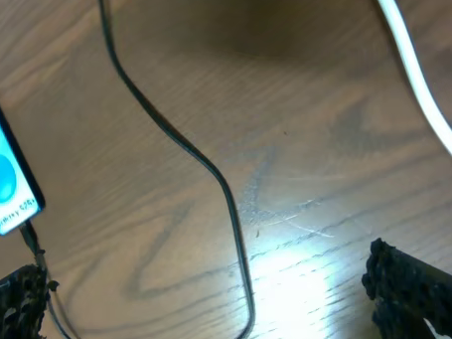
**Question:** How much reach is still needed along the approach axis to get level with the phone at (x=2, y=177)? I need it in inches. A rough figure will do.
**Answer:** 9 inches

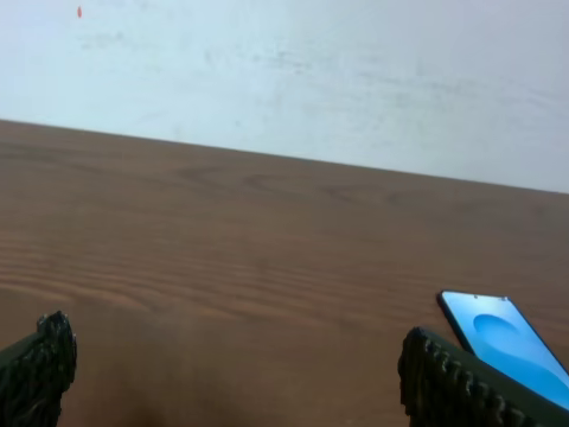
**Question:** How much reach is still needed along the approach axis to get level with the phone at (x=494, y=332)? I need it in inches. A rough figure will do.
**Answer:** 7 inches

